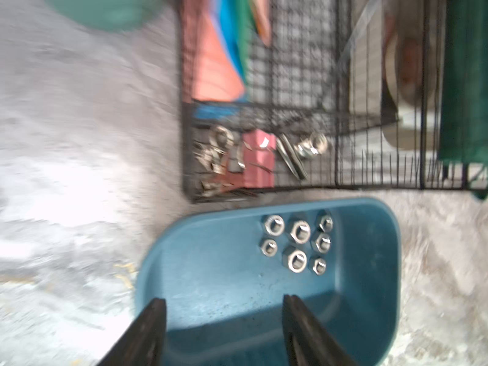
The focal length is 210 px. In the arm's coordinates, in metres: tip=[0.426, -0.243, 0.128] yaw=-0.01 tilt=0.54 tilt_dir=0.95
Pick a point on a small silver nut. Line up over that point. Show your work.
Small silver nut: pixel (293, 256)
Going straight down, the gripper lands at: (188, 240)
Error right in the image ≈ 0.113 m
Error up in the image ≈ -0.024 m
Image right, in the arm's axes = (cos(yaw), sin(yaw)) = (cos(-0.01), sin(-0.01)) = (1.000, -0.010)
Image up, in the arm's axes = (-sin(yaw), cos(yaw)) = (0.010, 1.000)
Move = error right · image right + error up · image up = 0.113 · (1.000, -0.010) + (-0.024) · (0.010, 1.000) = (0.113, -0.025) m
Target = tip + move = (0.426, -0.243) + (0.113, -0.025) = (0.539, -0.268) m
Distance to move = √(0.113² + (-0.025)²) = 0.116 m
Lined up before the move (within 0.02 m)? 0.116 ≥ 0.02, so no
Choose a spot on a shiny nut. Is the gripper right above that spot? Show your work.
Shiny nut: pixel (322, 240)
Going straight down, the gripper lands at: (188, 240)
Error right in the image ≈ 0.159 m
Error up in the image ≈ -0.015 m
Image right, in the arm's axes = (cos(yaw), sin(yaw)) = (cos(-0.01), sin(-0.01)) = (1.000, -0.010)
Image up, in the arm's axes = (-sin(yaw), cos(yaw)) = (0.010, 1.000)
Move = error right · image right + error up · image up = 0.159 · (1.000, -0.010) + (-0.015) · (0.010, 1.000) = (0.159, -0.017) m
Target = tip + move = (0.426, -0.243) + (0.159, -0.017) = (0.585, -0.260) m
Distance to move = √(0.159² + (-0.017)²) = 0.160 m
Lined up (within 0.02 m)? 0.160 ≥ 0.02, so no
